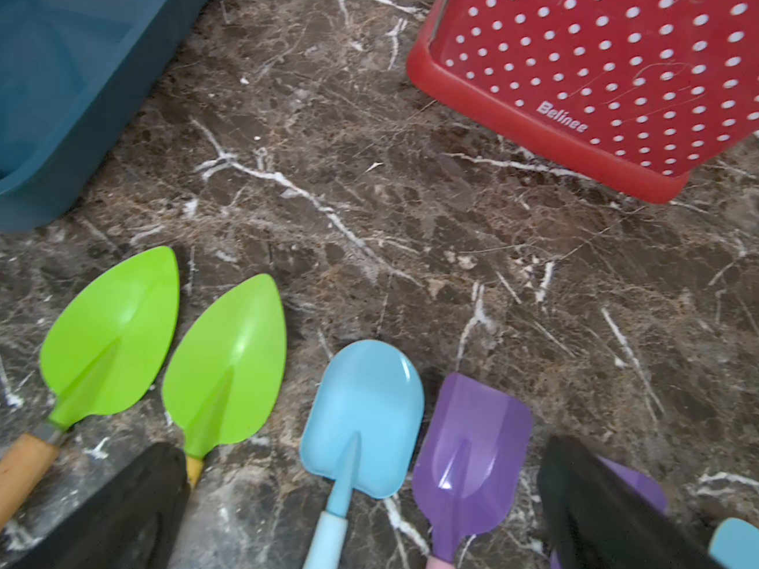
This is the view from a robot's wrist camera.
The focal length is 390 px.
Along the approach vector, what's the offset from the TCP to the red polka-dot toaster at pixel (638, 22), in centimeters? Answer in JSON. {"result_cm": 23}
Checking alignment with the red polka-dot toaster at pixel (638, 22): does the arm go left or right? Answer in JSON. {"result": "right"}
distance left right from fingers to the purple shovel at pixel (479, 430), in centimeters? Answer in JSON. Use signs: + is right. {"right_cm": 8}
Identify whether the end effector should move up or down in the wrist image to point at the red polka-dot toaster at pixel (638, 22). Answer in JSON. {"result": "up"}
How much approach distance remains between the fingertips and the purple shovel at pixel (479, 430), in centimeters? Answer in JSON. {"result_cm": 12}
